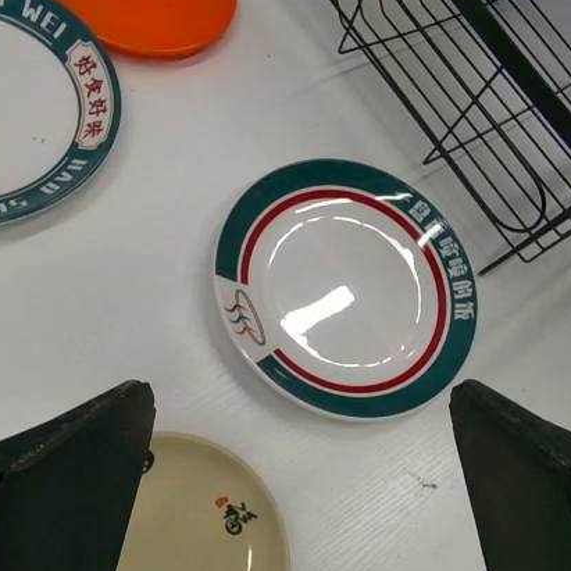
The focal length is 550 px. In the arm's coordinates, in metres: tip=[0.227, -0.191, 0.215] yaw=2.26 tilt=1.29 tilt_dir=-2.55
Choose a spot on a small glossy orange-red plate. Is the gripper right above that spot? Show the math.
Small glossy orange-red plate: at (139, 21)
Going straight down, the gripper lands at: (212, 474)
Offset right in the picture ≈ -0.082 m
Offset up in the picture ≈ 0.332 m
Picture right, in the arm's axes = (cos(yaw), sin(yaw)) = (cos(2.26), sin(2.26)) = (-0.636, 0.772)
Picture up, in the arm's axes = (-sin(yaw), cos(yaw)) = (-0.772, -0.636)
Move = offset right * picture right + offset up * picture up = -0.082 * (-0.636, 0.772) + 0.332 * (-0.772, -0.636) = (-0.204, -0.274) m
New position = tip + move = (0.227, -0.191) + (-0.204, -0.274) = (0.023, -0.465) m
Distance to move = sqrt((-0.204)^2 + (-0.274)^2) = 0.342 m
Lined up (within 0.02 m)? 0.342 >= 0.02, so no
